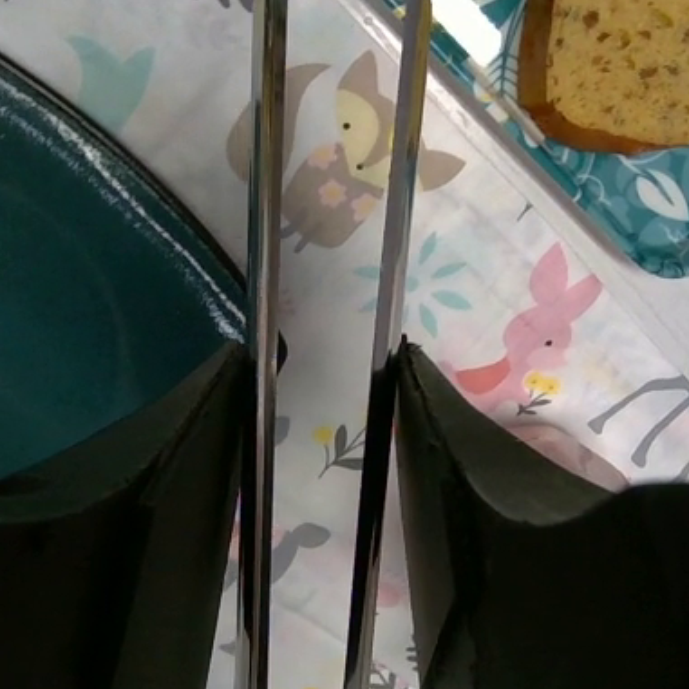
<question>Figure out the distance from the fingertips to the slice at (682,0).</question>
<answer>15 cm from the fingertips.</answer>
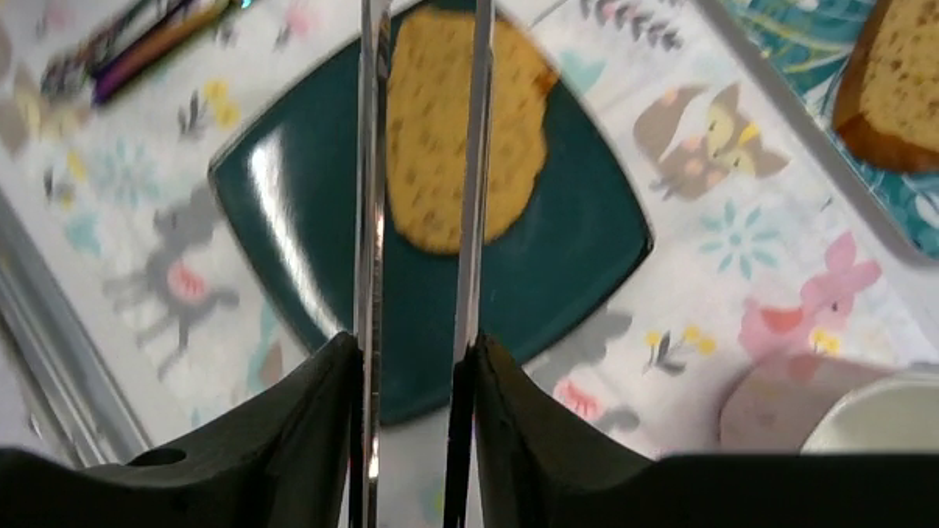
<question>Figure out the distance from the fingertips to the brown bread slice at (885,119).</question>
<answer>26 cm from the fingertips.</answer>
